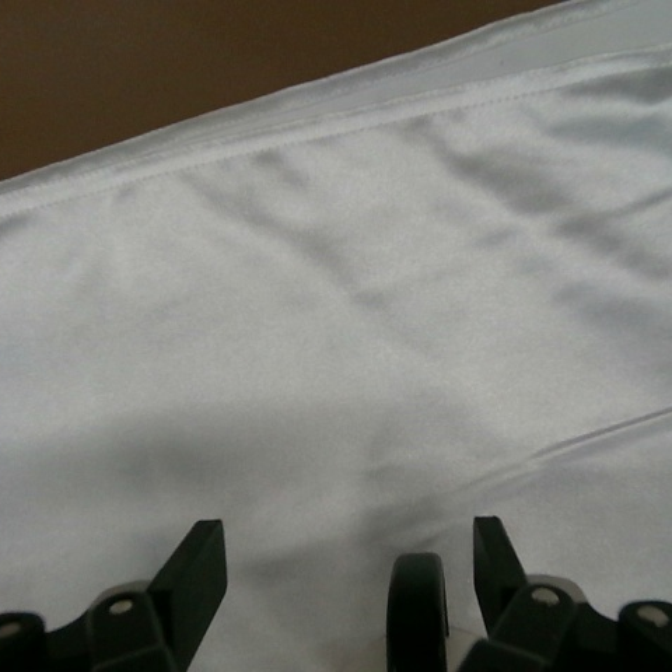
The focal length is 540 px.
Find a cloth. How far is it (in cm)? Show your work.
Location: (524, 297)
Endpoints: (381, 94), (382, 627)
Size in the image = sqrt((382 - 381)^2 + (627 - 94)^2) = 533 px
Actual size ≈ 21.6 cm
Distance from the camera = focal length * actual size / size in the image = 540 * 21.6 / 533 = 21.9 cm
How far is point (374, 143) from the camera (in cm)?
22.4
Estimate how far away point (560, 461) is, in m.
0.21
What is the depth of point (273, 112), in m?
0.23
